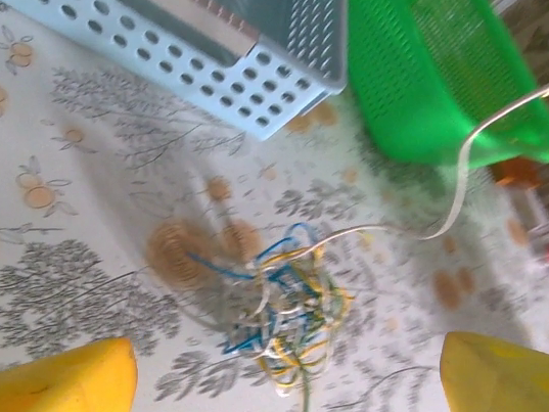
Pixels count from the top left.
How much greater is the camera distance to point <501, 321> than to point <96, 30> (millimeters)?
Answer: about 166 mm
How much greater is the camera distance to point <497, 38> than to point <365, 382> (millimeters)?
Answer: about 235 mm
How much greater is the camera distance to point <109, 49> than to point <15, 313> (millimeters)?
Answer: about 72 mm
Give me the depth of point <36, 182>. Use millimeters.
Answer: about 201 mm
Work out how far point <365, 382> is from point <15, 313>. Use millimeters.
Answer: about 212 mm
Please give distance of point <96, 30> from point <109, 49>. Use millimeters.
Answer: about 13 mm
